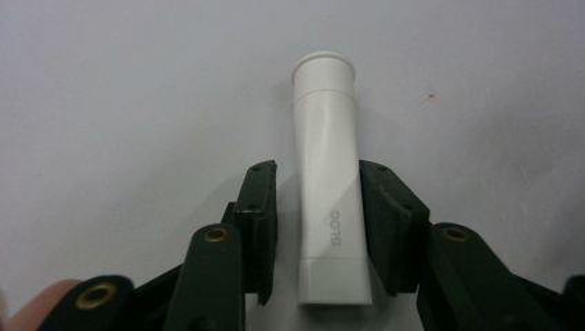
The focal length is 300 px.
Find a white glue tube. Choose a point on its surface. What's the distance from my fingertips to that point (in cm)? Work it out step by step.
Where the fingertips would meet: pixel (317, 185), depth ≈ 11.4 cm
White glue tube: pixel (334, 276), depth ≈ 7.4 cm
Ahead = object depth − fingertip depth = 7.4 − 11.4 = -4.0 cm
Right of the fingertips ≈ 0.1 cm
Down from the fingertips ≈ 2.0 cm
Distance = √(ahead² + right² + down²) = √((-4.0)² + 0.1² + 2.0²) = 4.5 cm
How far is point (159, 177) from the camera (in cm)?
12.2
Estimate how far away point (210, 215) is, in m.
0.114
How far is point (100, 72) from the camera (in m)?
0.148
